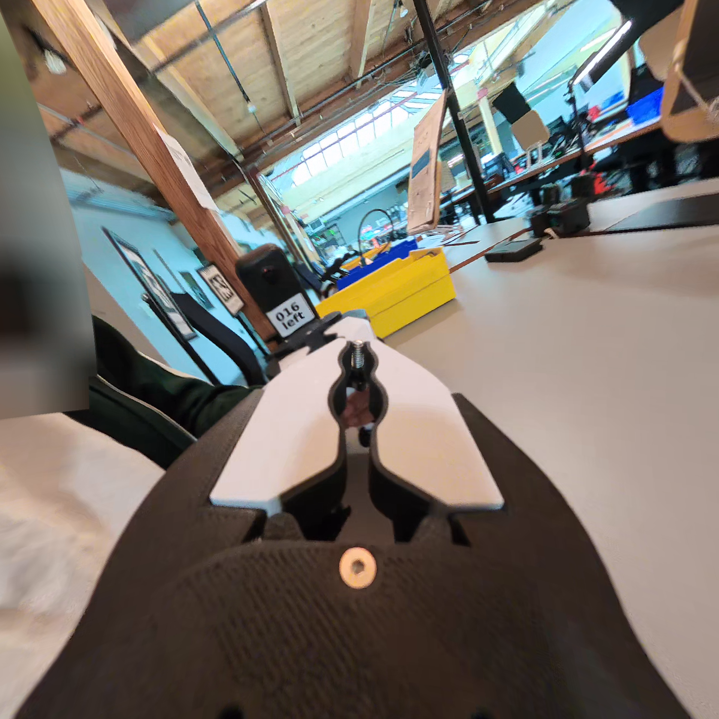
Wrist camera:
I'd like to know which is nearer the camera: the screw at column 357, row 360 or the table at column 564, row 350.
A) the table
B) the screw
B
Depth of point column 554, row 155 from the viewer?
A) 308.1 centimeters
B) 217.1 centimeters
B
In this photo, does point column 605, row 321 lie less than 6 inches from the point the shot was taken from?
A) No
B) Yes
A
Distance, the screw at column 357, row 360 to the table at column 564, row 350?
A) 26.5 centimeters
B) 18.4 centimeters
A
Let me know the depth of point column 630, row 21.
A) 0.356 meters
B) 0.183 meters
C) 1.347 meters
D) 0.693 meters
C
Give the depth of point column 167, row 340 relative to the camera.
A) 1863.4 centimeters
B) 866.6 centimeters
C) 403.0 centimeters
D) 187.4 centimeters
C
